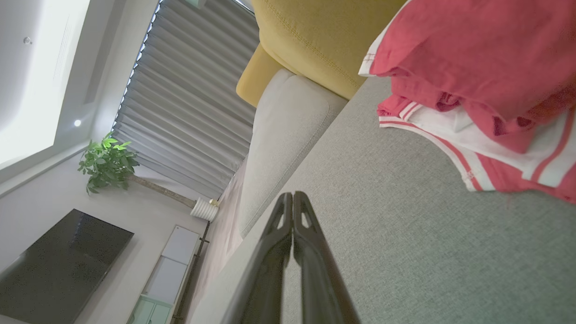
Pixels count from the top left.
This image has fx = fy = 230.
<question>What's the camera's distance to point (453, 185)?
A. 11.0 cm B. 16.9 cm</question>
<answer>B.</answer>
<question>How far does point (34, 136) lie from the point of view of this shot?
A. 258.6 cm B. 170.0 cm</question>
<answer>A.</answer>
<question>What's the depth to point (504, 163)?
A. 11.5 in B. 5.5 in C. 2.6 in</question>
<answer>B.</answer>
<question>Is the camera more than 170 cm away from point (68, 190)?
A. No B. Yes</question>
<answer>B.</answer>
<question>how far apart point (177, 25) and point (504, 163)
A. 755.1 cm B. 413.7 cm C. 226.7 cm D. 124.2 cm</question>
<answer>B.</answer>
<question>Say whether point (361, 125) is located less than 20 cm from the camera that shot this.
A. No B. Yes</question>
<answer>A.</answer>
